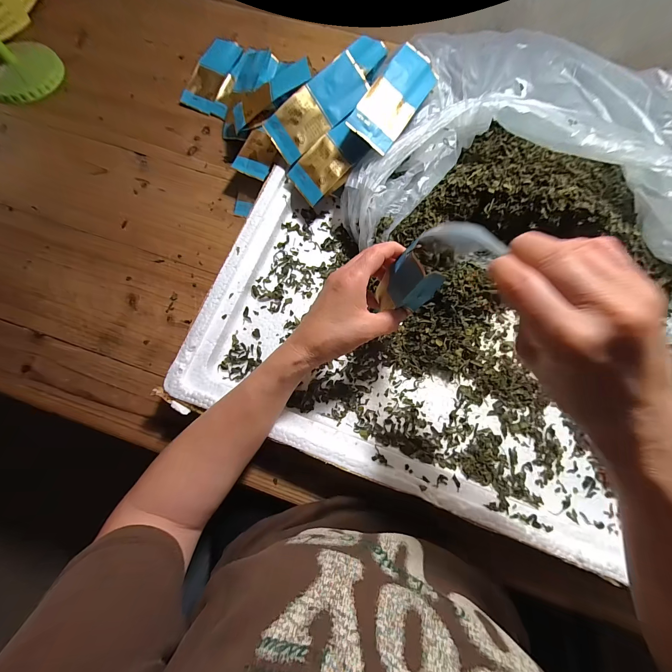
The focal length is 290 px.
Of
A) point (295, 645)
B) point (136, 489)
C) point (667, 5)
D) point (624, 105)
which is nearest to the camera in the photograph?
point (295, 645)

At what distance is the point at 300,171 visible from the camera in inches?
14.48

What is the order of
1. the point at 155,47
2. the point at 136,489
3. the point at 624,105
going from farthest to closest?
the point at 155,47 → the point at 624,105 → the point at 136,489

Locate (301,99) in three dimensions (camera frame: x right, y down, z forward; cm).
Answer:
(-4.2, -28.6, 34.5)

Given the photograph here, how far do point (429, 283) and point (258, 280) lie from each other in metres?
0.222

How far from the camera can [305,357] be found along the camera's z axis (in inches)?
10.17

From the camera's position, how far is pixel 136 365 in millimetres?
370

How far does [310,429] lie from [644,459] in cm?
25.3

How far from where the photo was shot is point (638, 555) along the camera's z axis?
196 millimetres

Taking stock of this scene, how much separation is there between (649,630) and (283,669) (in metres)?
0.247

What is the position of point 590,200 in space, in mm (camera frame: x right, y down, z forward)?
(286, -152, 321)

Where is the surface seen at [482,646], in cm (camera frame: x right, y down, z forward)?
(9.2, 19.5, 17.9)

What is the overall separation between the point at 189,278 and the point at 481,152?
0.419 metres

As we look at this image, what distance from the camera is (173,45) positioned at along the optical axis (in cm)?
51.0

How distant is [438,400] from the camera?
341mm

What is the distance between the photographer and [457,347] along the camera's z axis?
1.103 feet

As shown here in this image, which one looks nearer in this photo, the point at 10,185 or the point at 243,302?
the point at 243,302

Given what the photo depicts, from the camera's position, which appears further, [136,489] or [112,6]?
[112,6]

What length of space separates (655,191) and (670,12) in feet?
1.034

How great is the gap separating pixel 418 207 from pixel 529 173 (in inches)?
5.24

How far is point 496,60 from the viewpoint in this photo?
0.364 metres

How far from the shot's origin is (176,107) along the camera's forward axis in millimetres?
473

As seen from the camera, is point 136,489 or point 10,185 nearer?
point 136,489
